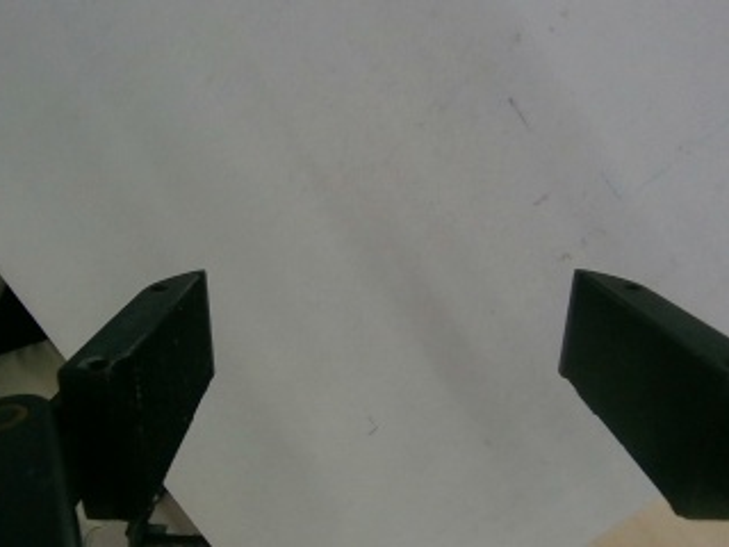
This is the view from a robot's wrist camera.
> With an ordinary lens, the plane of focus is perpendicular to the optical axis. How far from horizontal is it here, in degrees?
5
